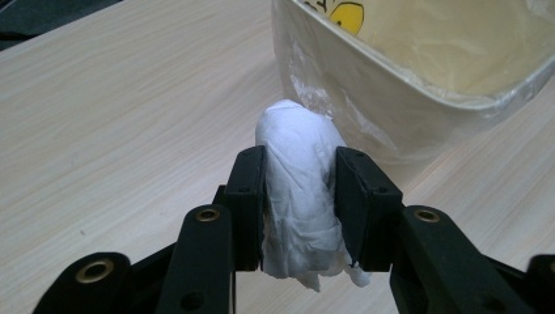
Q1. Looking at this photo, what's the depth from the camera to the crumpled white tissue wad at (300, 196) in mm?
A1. 98

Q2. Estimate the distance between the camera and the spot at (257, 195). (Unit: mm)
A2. 76

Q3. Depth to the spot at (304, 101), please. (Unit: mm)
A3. 198

